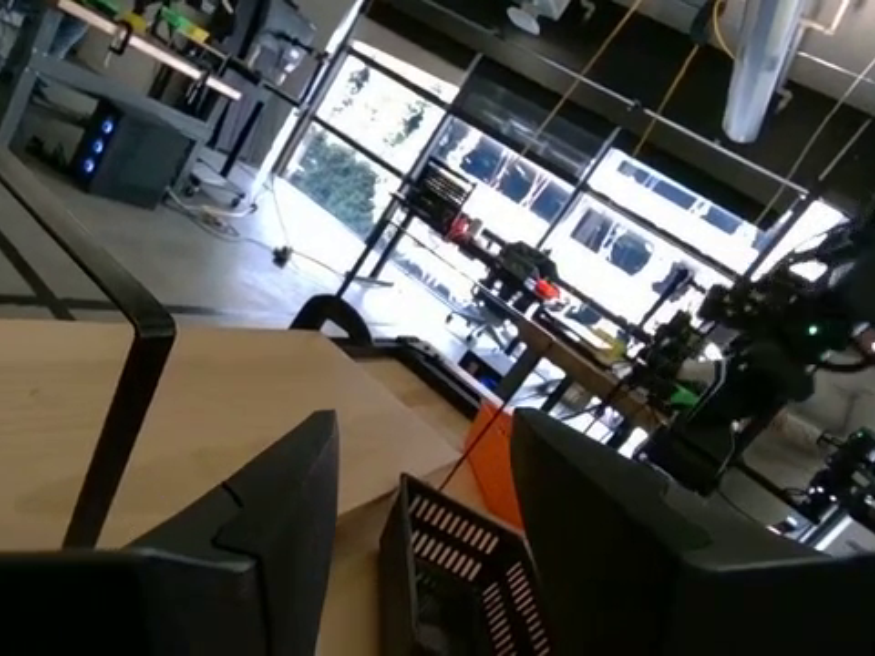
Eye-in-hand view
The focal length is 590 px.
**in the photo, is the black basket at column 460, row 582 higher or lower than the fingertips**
The black basket at column 460, row 582 is lower in the photo.

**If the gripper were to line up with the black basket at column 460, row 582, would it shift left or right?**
It's right for the black basket at column 460, row 582.

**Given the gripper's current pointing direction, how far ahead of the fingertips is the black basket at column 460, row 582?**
254 millimeters from the fingertips.

